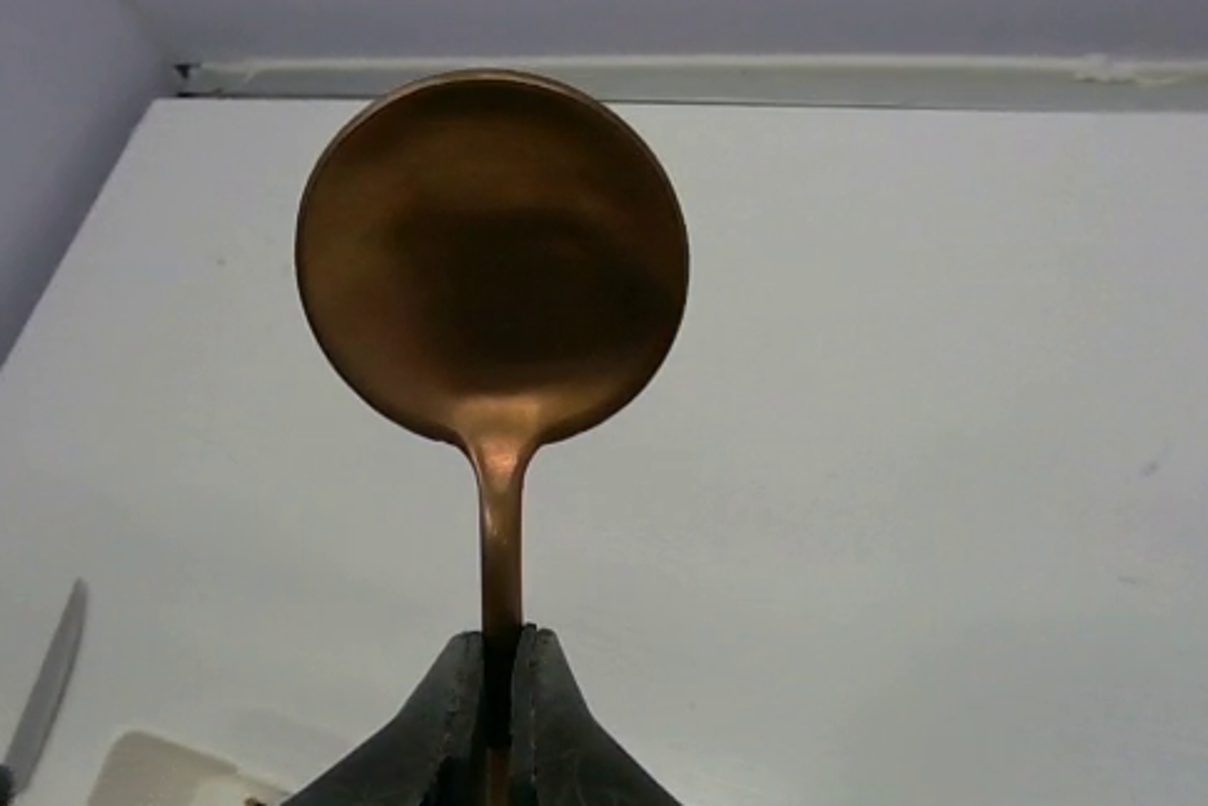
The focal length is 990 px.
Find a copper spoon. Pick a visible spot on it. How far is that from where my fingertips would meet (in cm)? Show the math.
Where the fingertips would meet: at (506, 658), depth ≈ 14.9 cm
Copper spoon: at (495, 260), depth ≈ 12.6 cm
Ahead = object depth - fingertip depth = 12.6 - 14.9 = -2.3 cm
Right of the fingertips ≈ -0.1 cm
Down from the fingertips ≈ -5.4 cm
Total distance = sqrt(ahead^2 + right^2 + down^2) = sqrt((-2.3)^2 + (-0.1)^2 + (-5.4)^2) = 5.9 cm
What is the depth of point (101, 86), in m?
0.695
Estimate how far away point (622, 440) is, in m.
0.472
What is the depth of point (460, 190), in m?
0.123
